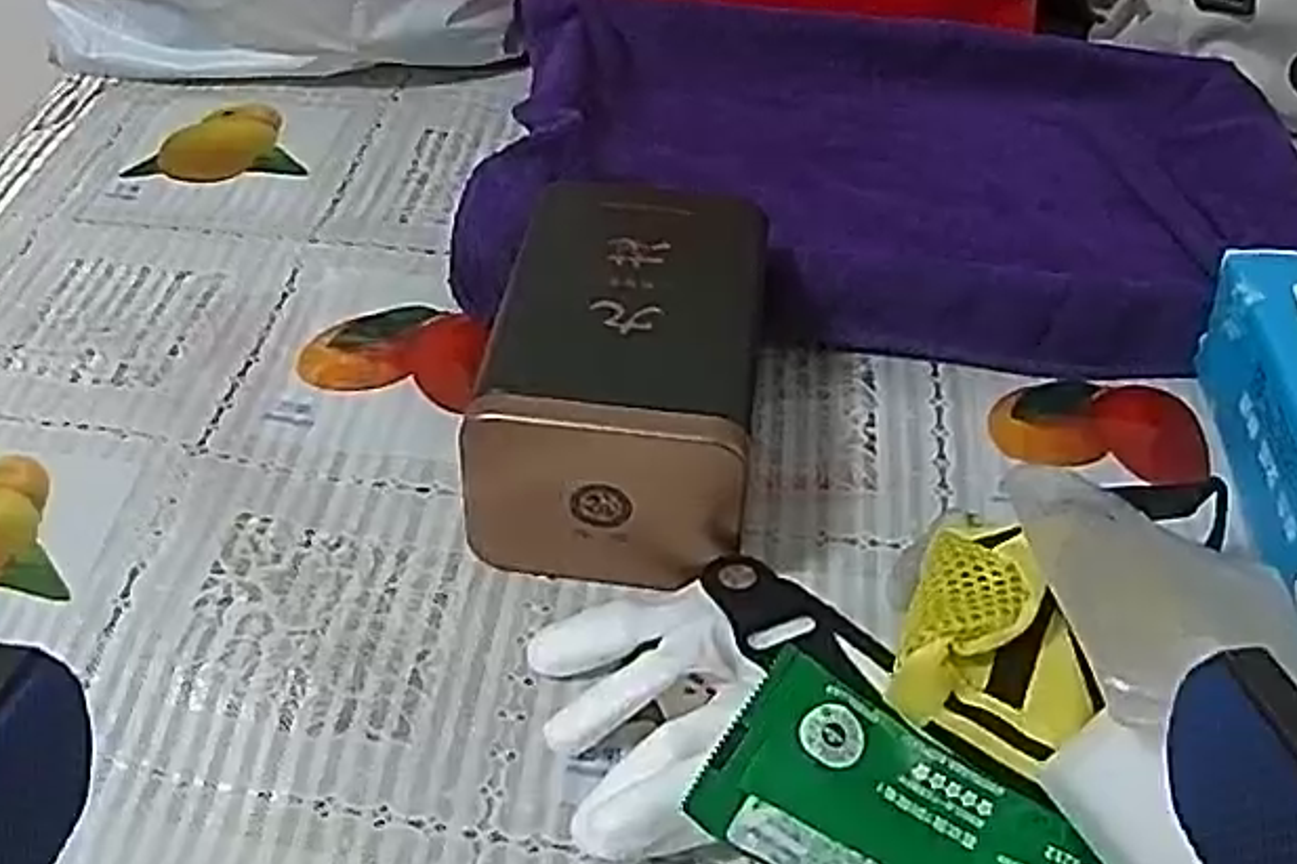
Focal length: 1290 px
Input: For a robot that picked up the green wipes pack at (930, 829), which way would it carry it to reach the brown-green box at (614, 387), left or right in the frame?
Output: left
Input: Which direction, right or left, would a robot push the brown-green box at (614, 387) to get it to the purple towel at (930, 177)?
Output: right
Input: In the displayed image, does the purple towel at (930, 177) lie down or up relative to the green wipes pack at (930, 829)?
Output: up
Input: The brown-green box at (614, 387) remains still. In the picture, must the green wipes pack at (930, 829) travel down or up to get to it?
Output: up
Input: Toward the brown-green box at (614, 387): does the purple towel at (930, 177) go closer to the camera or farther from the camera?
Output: closer
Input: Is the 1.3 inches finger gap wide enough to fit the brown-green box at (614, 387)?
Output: no
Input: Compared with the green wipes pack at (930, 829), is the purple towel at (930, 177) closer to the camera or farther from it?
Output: farther
